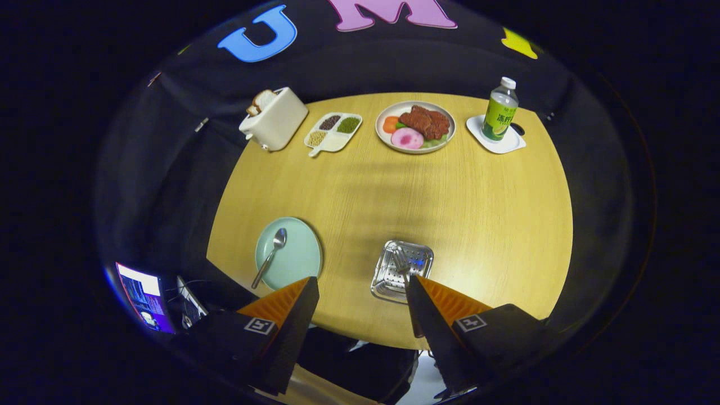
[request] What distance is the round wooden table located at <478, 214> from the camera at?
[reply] Around 0.318 m.
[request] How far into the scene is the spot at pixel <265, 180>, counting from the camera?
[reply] Around 0.536 m.
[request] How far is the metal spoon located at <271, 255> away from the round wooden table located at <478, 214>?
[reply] Around 0.490 m.
